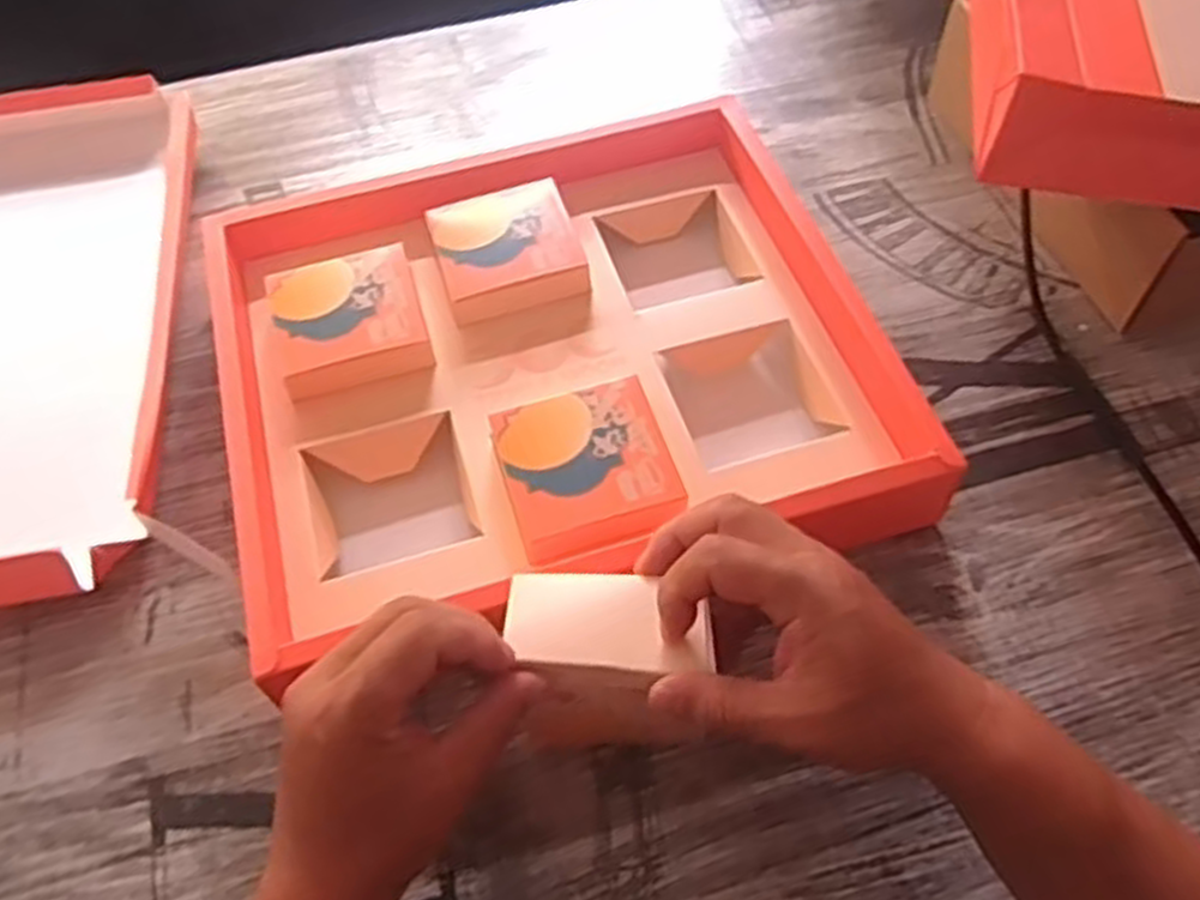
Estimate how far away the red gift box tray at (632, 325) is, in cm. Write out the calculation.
Opposite edges: (247, 645), (964, 458)
Actual span ≈ 44.2 cm
Span in pixels = √((964 - 247)² + (645 - 458)²) = 741 px
Focal length ≈ 950 px
Depth = focal length × actual span / span in pixels = 950 × 44.2 / 741 = 56.7 cm
